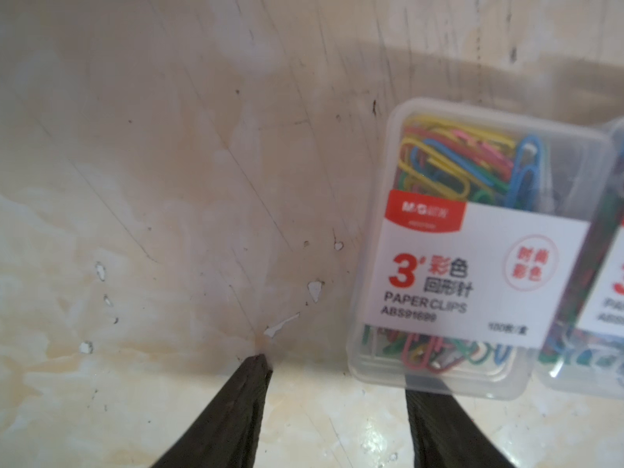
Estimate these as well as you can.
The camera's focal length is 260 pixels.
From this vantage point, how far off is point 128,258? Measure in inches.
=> Looks like 3.7 inches.
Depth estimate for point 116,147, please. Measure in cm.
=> Maybe 8.3 centimeters.
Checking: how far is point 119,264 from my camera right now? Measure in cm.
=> The depth is 9.4 centimeters.
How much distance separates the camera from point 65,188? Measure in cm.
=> Depth: 8.8 centimeters.
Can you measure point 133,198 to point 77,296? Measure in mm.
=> 42 millimeters or so.
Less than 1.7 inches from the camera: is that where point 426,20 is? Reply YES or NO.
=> NO
